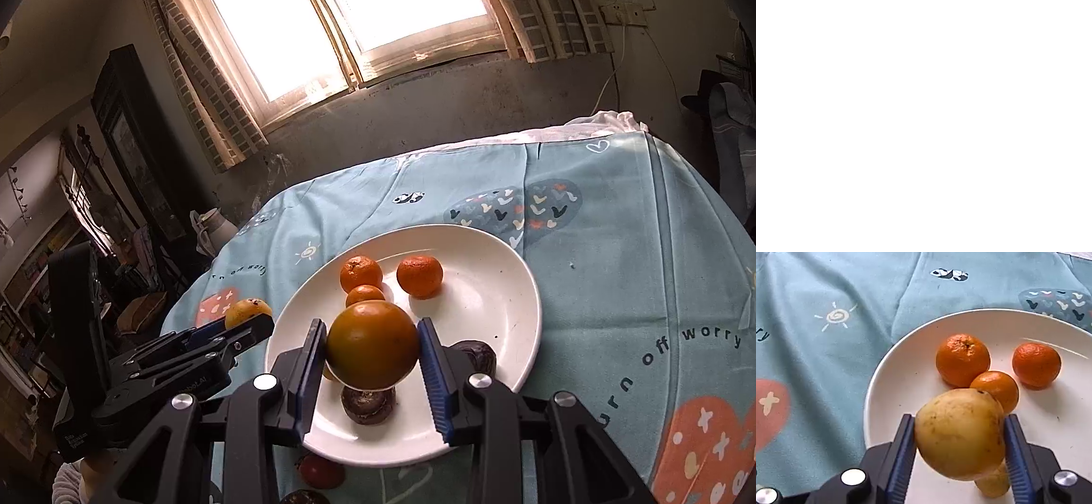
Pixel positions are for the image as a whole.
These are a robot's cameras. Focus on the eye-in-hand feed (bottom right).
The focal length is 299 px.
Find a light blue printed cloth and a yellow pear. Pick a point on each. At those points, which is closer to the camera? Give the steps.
Light blue printed cloth: at (789, 290), depth ≈ 31.8 cm
Yellow pear: at (954, 446), depth ≈ 10.6 cm
Depths: 10.6 < 31.8
Answer: yellow pear
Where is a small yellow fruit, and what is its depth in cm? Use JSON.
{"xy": [993, 483], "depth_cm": 17.5}
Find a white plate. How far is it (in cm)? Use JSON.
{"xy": [1084, 421], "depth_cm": 24.5}
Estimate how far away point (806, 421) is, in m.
0.20
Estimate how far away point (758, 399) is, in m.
0.21
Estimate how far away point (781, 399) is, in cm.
21.4
